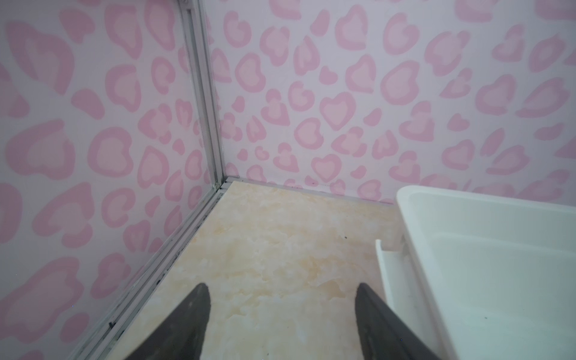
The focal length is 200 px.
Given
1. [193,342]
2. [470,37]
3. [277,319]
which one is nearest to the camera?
[193,342]

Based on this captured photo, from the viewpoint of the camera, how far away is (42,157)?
0.226m

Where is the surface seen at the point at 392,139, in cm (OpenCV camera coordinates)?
(24.1, -8.1, 43.2)

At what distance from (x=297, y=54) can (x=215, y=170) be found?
336 mm

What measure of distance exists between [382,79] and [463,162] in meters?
0.243

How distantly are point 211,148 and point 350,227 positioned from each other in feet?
1.236

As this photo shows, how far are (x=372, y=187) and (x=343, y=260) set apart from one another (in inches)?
8.57

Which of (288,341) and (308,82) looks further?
(308,82)

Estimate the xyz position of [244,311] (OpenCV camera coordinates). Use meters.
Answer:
(-0.052, 0.176, 0.287)

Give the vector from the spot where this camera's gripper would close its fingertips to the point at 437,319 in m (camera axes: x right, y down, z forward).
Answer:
(0.103, 0.033, 0.035)

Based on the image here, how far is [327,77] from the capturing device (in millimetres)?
404

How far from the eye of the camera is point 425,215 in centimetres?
24.1

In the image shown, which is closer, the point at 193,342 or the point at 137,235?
the point at 193,342

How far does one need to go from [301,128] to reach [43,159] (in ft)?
1.335

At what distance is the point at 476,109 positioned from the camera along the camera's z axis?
1.220 ft

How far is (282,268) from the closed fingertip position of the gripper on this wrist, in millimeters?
263

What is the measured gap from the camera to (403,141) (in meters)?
0.429

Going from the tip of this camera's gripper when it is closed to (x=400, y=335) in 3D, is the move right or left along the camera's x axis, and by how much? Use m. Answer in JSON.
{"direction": "right", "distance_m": 0.039}

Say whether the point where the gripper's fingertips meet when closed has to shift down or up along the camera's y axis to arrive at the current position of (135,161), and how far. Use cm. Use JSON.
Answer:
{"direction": "up", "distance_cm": 8.0}

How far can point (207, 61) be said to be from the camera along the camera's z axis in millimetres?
428

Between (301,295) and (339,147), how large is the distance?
30.5 cm

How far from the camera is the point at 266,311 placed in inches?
11.35

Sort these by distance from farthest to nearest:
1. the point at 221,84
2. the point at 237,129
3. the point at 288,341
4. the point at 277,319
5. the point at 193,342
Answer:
1. the point at 237,129
2. the point at 221,84
3. the point at 277,319
4. the point at 288,341
5. the point at 193,342

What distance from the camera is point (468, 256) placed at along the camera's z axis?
253 millimetres

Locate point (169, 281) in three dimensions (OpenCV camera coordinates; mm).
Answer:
(-175, 150, 318)

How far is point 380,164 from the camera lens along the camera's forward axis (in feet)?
1.526

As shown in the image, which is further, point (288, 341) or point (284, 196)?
point (284, 196)
